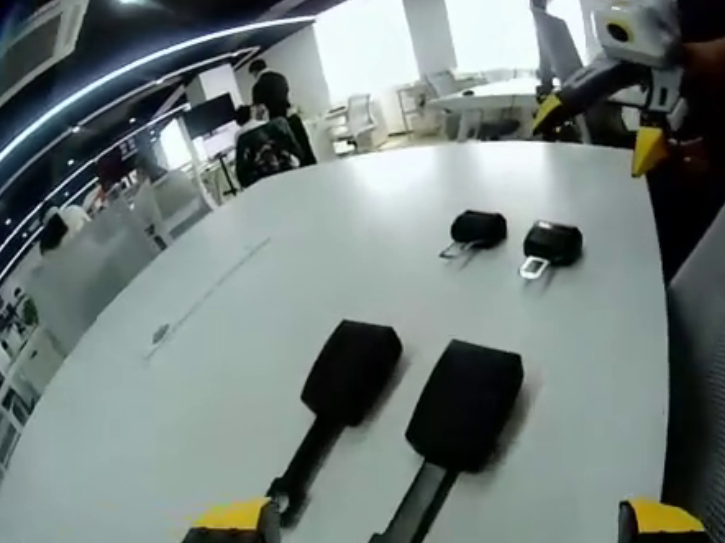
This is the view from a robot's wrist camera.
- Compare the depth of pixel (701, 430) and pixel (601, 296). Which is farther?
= pixel (601, 296)
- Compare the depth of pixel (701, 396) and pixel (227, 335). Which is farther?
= pixel (227, 335)
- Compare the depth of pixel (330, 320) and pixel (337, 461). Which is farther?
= pixel (330, 320)
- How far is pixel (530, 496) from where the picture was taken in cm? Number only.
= 13.3
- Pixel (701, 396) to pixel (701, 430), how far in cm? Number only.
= 2.7
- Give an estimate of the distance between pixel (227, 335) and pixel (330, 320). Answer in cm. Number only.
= 13.1
